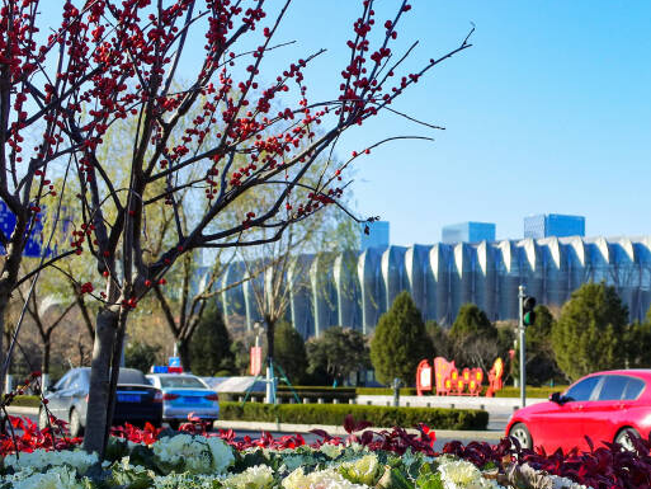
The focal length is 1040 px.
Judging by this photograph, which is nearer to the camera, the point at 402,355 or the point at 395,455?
the point at 395,455

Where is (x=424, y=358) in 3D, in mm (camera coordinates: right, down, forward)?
(4997, 5761, 52297)

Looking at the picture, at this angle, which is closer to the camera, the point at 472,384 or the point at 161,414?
the point at 161,414

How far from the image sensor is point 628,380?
1390 cm

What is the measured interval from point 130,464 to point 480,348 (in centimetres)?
4944

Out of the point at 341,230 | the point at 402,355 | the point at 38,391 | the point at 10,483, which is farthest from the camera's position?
the point at 402,355

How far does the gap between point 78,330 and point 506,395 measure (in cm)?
2575

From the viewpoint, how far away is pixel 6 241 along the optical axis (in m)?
5.27

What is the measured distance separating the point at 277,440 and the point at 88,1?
3467 mm

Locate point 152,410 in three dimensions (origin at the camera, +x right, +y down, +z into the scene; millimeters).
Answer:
(-3292, 3199, 20421)

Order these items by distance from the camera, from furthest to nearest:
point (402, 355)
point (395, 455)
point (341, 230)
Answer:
point (402, 355) → point (341, 230) → point (395, 455)

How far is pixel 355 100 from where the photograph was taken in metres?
5.28

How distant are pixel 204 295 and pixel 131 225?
76.8 ft

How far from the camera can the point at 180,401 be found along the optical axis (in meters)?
24.2

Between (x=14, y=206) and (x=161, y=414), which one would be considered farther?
(x=161, y=414)

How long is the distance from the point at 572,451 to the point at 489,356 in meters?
49.0

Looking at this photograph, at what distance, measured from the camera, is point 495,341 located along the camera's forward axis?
178 ft

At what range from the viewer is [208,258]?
3242 cm

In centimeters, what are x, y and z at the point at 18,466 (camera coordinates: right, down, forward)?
(-144, 105, 507)

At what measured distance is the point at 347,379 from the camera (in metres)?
62.6

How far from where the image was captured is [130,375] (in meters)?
23.3

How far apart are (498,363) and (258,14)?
1604 inches

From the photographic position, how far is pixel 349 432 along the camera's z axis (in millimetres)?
5964
